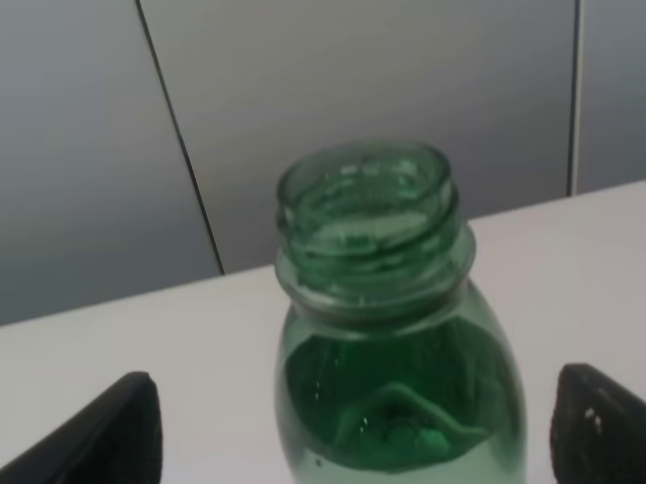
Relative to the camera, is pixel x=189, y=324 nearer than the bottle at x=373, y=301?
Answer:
No
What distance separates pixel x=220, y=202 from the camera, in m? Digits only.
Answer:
0.618
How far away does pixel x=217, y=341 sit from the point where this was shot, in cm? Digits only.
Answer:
43.0
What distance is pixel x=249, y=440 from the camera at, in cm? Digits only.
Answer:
35.0
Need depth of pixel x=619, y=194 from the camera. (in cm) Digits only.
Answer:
50.8
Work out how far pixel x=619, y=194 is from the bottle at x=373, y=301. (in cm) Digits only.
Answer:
45.2
